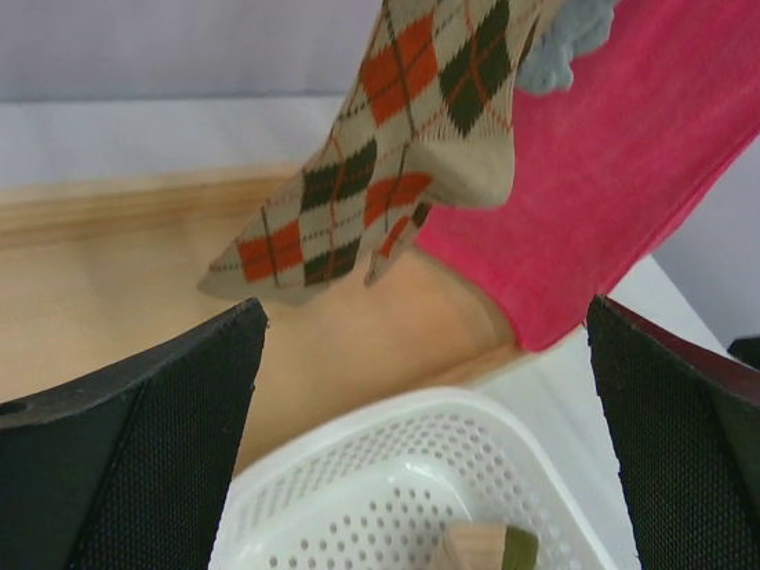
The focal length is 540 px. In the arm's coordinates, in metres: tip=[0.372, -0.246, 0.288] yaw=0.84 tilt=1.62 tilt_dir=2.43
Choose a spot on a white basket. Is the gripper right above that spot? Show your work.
White basket: at (362, 494)
Spot straight below the gripper: (247, 534)
Gap right in the image: about 0.076 m
Gap up in the image: about 0.039 m
Image right, in the arm's axes = (cos(yaw), sin(yaw)) = (cos(0.84), sin(0.84)) = (0.667, 0.745)
Image up, in the arm's axes = (-sin(yaw), cos(yaw)) = (-0.745, 0.667)
Move = gap right * image right + gap up * image up = 0.076 * (0.667, 0.745) + 0.039 * (-0.745, 0.667) = (0.022, 0.083) m
New position = tip + move = (0.372, -0.246) + (0.022, 0.083) = (0.394, -0.163) m
Length of the move = sqrt(0.022^2 + 0.083^2) = 0.086 m
Lined up (within 0.02 m)? 0.086 >= 0.02, so no
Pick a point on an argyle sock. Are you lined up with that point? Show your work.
Argyle sock: at (421, 134)
Spot straight below the gripper: (247, 534)
Gap right in the image: about 0.010 m
Gap up in the image: about 0.114 m
Image right, in the arm's axes = (cos(yaw), sin(yaw)) = (cos(0.84), sin(0.84)) = (0.667, 0.745)
Image up, in the arm's axes = (-sin(yaw), cos(yaw)) = (-0.745, 0.667)
Move = gap right * image right + gap up * image up = 0.010 * (0.667, 0.745) + 0.114 * (-0.745, 0.667) = (-0.078, 0.083) m
New position = tip + move = (0.372, -0.246) + (-0.078, 0.083) = (0.294, -0.163) m
Length of the move = sqrt((-0.078)^2 + 0.083^2) = 0.114 m
Lined up (within 0.02 m)? 0.114 >= 0.02, so no
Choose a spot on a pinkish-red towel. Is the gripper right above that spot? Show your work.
Pinkish-red towel: at (733, 28)
Spot straight below the gripper: (247, 534)
Gap right in the image: about 0.174 m
Gap up in the image: about 0.214 m
Image right, in the arm's axes = (cos(yaw), sin(yaw)) = (cos(0.84), sin(0.84)) = (0.667, 0.745)
Image up, in the arm's axes = (-sin(yaw), cos(yaw)) = (-0.745, 0.667)
Move = gap right * image right + gap up * image up = 0.174 * (0.667, 0.745) + 0.214 * (-0.745, 0.667) = (-0.043, 0.272) m
New position = tip + move = (0.372, -0.246) + (-0.043, 0.272) = (0.329, 0.026) m
Length of the move = sqrt((-0.043)^2 + 0.272^2) = 0.275 m
Lined up (within 0.02 m)? 0.275 >= 0.02, so no
